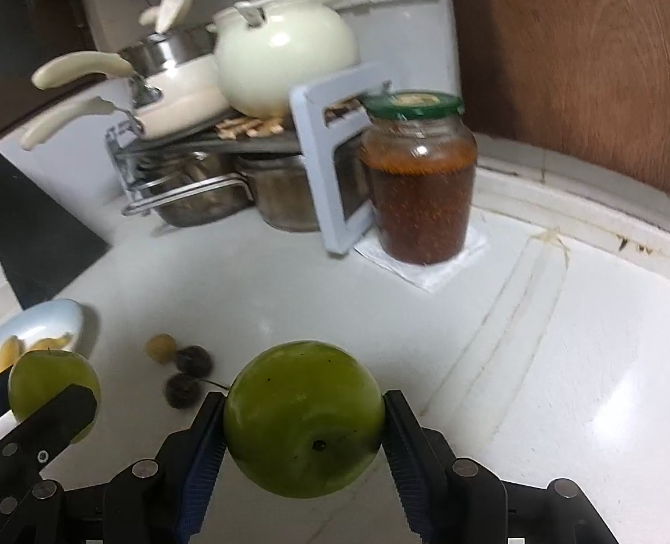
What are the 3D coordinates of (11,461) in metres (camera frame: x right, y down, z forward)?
(-0.101, 0.057, 0.066)

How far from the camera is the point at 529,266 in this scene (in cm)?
30.7

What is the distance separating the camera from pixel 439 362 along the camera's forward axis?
24.4cm

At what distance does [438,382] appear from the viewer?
23.1 centimetres

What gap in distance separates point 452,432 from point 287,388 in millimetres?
153

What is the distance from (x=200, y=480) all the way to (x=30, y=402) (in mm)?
101

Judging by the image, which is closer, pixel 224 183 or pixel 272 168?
pixel 272 168

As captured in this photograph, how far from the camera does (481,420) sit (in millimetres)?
202

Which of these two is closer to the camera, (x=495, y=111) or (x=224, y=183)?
(x=495, y=111)

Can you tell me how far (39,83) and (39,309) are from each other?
0.28 meters

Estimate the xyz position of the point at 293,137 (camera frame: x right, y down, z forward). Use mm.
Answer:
(-34, -117, 295)

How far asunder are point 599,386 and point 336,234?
255mm

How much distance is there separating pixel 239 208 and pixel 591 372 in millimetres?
447

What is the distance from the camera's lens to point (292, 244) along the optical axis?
1.296ft

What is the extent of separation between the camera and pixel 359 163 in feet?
1.07

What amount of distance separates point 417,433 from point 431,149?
22.5 centimetres

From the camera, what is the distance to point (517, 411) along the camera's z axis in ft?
0.66

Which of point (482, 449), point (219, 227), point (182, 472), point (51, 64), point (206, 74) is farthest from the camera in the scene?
point (219, 227)

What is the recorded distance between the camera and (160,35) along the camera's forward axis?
1.108 feet

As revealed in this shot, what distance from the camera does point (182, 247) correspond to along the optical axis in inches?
17.13

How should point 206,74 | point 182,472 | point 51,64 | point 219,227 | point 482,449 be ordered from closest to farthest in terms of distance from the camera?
point 182,472 → point 482,449 → point 51,64 → point 206,74 → point 219,227

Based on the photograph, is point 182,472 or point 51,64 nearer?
point 182,472

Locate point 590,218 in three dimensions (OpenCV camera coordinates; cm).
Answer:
(27.0, -6.3, 30.7)
